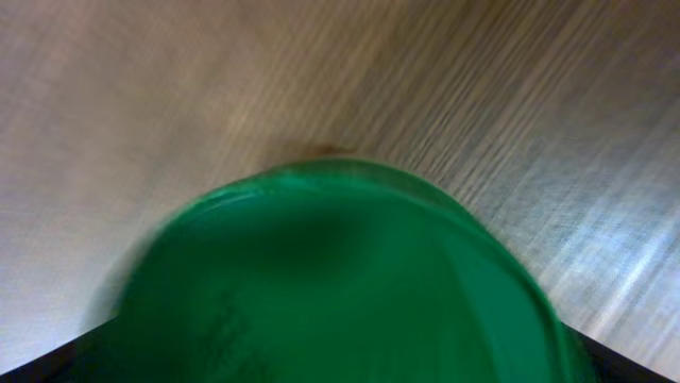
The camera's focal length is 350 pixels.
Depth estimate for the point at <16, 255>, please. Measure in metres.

0.145 m.

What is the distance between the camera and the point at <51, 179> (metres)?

0.141 m.

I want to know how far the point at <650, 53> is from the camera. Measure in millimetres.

123 mm.

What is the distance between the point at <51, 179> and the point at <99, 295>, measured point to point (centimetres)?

5.2 cm.

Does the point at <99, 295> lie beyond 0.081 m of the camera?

Yes.

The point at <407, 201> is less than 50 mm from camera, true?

No.

